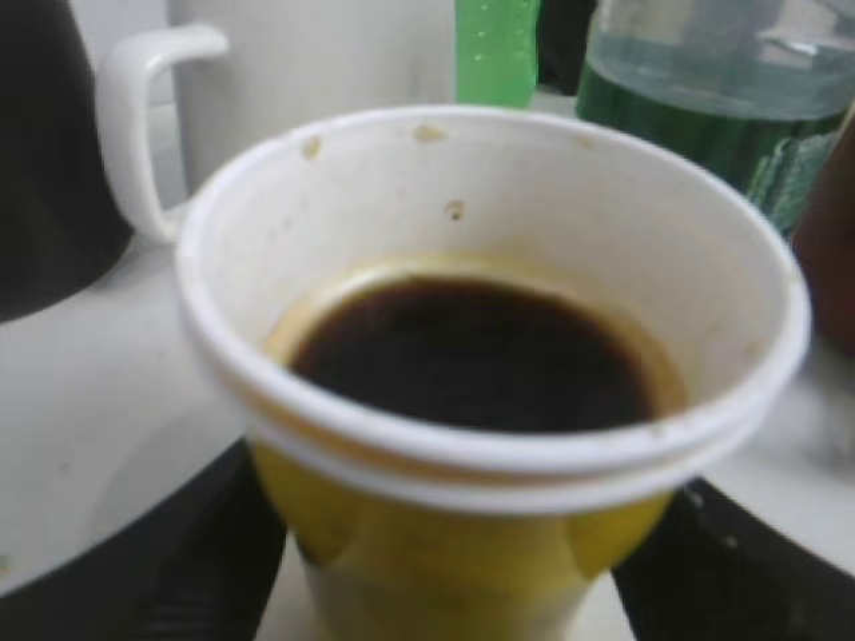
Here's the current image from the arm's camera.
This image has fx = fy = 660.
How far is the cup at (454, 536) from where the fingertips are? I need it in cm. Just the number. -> 5.7
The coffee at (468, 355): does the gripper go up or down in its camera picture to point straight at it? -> up
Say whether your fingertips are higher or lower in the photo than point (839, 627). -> higher
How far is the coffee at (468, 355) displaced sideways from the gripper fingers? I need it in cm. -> 0.4 to the right
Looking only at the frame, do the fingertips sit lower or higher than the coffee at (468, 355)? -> lower
